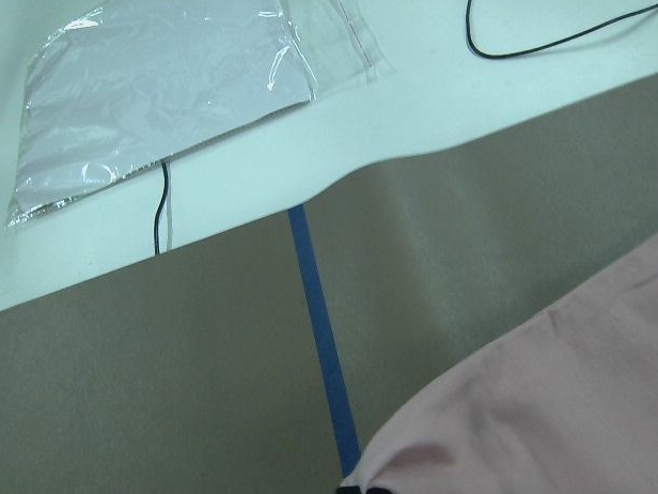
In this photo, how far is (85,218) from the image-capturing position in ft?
1.625

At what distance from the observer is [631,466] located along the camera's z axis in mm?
186

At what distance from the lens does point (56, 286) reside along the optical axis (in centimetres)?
46.3

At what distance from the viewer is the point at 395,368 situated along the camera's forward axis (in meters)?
0.234

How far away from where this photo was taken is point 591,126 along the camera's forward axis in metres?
0.267

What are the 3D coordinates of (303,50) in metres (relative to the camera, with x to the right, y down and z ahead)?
(-0.026, -0.207, 0.525)

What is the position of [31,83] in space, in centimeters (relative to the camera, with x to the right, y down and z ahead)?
(-38.3, -21.0, 63.8)

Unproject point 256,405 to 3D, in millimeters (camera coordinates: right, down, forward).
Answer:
(-35, 78, 244)

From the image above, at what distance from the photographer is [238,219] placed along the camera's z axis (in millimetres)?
442

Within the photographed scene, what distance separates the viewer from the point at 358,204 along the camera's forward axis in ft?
0.931

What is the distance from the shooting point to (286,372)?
0.248 metres

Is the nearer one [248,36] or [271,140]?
[271,140]

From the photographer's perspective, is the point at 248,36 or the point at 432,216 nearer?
the point at 432,216

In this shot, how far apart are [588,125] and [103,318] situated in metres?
0.297

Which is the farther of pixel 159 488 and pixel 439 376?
pixel 159 488

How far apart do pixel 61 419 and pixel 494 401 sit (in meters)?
0.228

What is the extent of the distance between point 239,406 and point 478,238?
14.7cm

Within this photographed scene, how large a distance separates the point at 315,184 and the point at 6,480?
0.297 metres

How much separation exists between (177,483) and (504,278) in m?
0.185

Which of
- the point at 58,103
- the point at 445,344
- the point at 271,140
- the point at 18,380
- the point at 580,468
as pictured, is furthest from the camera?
the point at 58,103

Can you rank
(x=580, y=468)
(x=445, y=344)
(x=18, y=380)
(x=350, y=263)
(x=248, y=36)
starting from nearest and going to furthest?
(x=580, y=468), (x=445, y=344), (x=350, y=263), (x=18, y=380), (x=248, y=36)

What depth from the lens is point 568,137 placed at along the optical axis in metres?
0.268

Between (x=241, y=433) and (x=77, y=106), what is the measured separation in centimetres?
49.4
